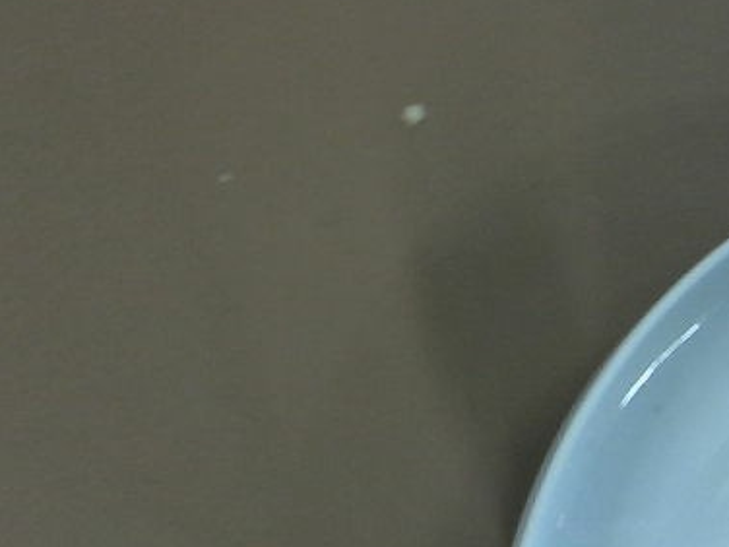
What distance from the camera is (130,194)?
0.162 meters

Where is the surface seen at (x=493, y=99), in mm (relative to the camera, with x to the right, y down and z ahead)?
(24, -32, 163)

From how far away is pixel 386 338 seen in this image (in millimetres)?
166

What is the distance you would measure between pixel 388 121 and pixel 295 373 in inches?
1.91

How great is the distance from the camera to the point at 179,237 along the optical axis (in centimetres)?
16.2

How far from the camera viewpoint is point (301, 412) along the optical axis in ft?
0.545

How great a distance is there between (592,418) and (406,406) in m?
0.034

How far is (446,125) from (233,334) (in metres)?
0.054

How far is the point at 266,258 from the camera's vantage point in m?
0.163

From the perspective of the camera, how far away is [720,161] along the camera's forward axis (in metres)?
0.166

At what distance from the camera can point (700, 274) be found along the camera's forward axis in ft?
0.520

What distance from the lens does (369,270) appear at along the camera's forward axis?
0.539ft

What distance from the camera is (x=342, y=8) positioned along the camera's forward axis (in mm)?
160

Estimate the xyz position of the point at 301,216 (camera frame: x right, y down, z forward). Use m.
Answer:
(-0.011, -0.010, 0.163)

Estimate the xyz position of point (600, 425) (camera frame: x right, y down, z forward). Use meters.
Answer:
(0.042, 0.027, 0.161)

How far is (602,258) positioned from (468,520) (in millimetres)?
55

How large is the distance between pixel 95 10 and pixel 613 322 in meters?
0.109

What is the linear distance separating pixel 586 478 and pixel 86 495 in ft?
0.292
